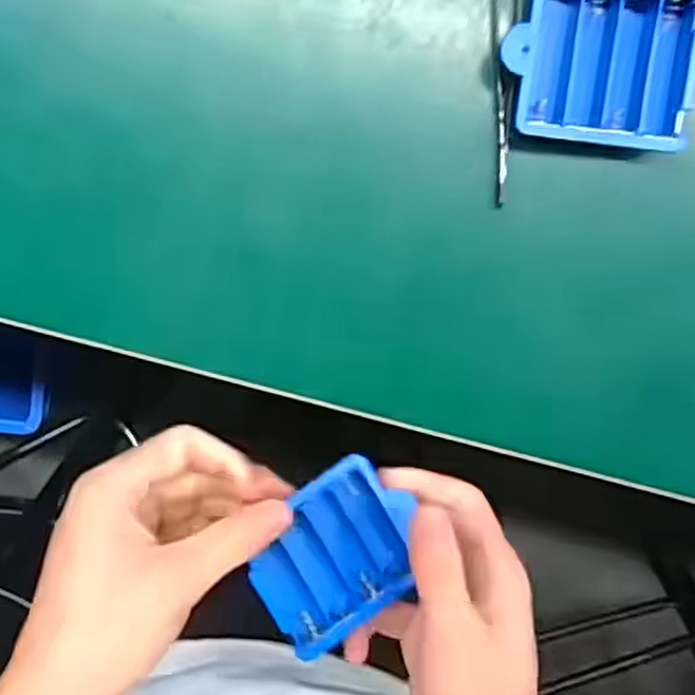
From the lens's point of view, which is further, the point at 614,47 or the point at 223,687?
the point at 223,687

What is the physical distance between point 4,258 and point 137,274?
0.198 ft

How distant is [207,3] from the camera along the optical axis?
1.020ft

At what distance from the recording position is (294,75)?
32.0cm

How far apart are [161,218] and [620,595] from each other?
3.431 ft

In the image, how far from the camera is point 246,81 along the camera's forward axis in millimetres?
319

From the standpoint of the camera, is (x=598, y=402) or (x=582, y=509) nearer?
(x=598, y=402)

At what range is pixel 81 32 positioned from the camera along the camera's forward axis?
1.022 feet

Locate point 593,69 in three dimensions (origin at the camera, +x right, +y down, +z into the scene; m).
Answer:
(0.099, -0.113, 0.310)

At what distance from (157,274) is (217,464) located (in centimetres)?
8.7

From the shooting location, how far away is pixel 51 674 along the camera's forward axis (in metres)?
0.280

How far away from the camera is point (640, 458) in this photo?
0.354m

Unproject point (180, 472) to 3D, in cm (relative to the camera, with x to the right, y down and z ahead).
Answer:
(-7.3, 5.4, 33.4)

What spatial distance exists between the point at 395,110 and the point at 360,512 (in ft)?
0.585

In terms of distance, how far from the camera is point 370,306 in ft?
1.133

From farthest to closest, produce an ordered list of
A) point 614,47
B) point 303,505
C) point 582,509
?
point 582,509, point 303,505, point 614,47

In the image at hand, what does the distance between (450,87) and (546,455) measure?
16.8 cm

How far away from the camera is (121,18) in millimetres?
310

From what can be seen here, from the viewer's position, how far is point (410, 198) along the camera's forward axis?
333 millimetres

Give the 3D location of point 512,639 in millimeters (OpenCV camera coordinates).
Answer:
(66, 116, 317)

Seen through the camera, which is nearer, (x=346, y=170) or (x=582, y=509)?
(x=346, y=170)

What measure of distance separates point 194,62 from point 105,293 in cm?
10.5

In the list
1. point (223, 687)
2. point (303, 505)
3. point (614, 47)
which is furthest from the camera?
point (223, 687)
